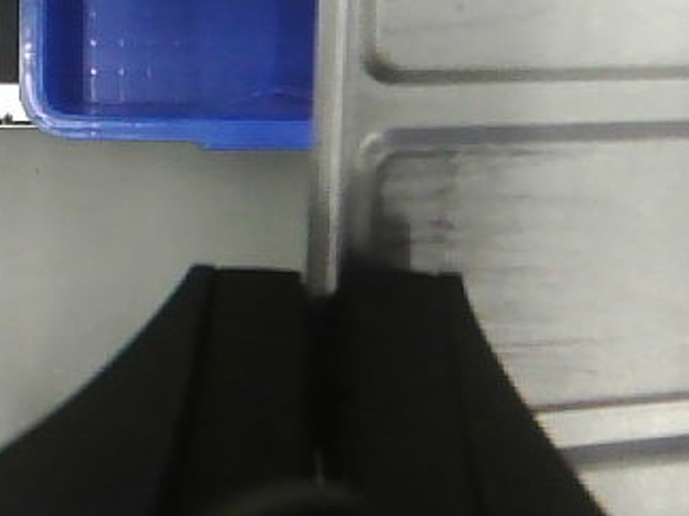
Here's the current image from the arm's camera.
The spot at pixel x=687, y=502 sits 165 mm from the camera.
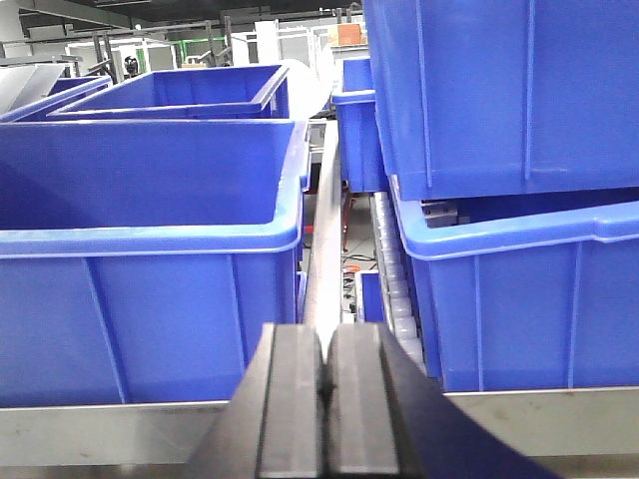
The spot at pixel x=536, y=139 sits 374 mm from the camera.
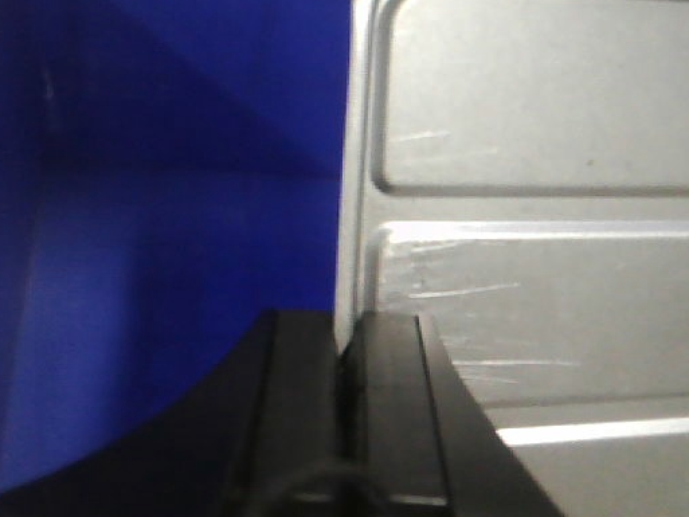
The spot at pixel x=623, y=293 sits 149 mm from the camera.
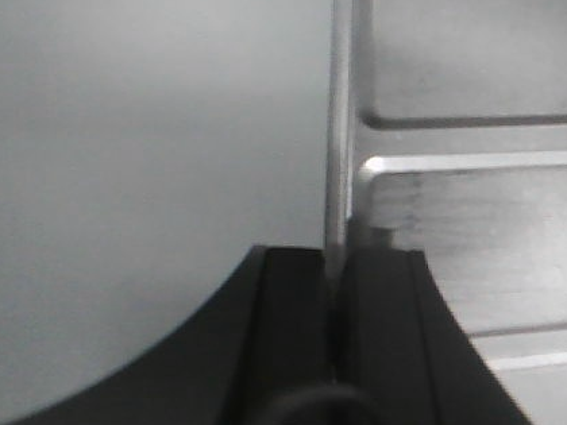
The spot at pixel x=402, y=424 sits 74 mm from the camera.
